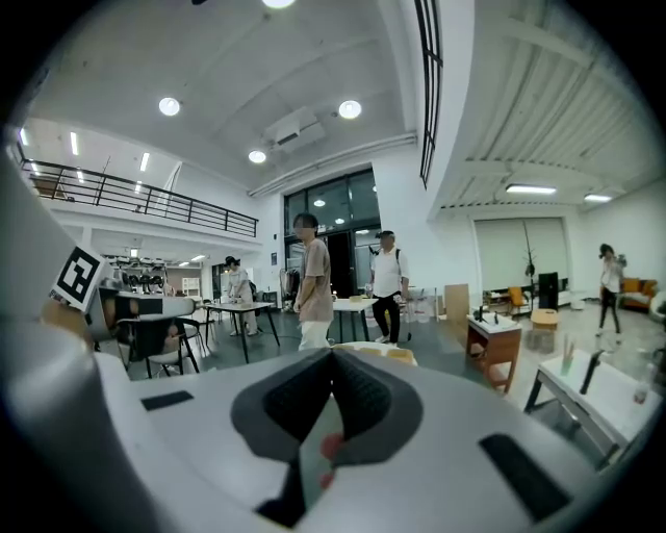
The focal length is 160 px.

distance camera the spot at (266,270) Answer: 5.36 m
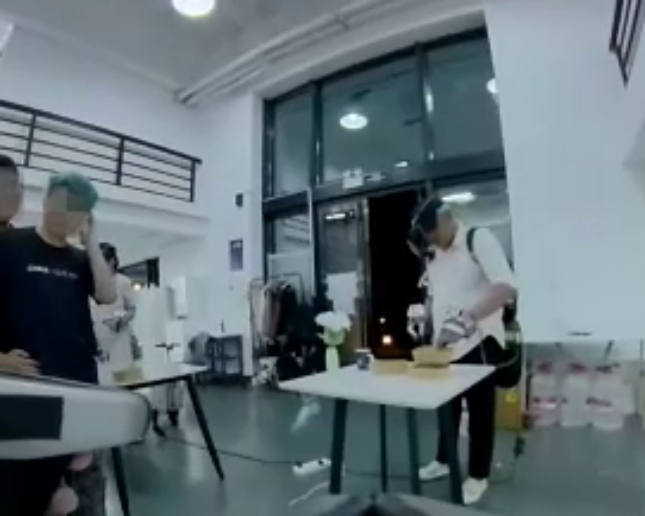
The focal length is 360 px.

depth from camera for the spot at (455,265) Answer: 1.72 m
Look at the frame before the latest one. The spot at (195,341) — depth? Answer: 2.22 m
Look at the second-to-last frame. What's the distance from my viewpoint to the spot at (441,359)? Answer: 1.54 m
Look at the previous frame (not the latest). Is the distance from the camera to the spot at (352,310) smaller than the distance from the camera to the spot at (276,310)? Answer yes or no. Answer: yes
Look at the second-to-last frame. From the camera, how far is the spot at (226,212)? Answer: 4.50 m
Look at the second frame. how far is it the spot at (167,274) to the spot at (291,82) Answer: 3.62 m
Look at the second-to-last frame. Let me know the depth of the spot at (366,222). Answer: 4.35 m
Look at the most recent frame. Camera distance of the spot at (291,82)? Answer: 5.18 m
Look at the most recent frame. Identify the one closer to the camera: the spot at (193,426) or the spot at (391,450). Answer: the spot at (391,450)
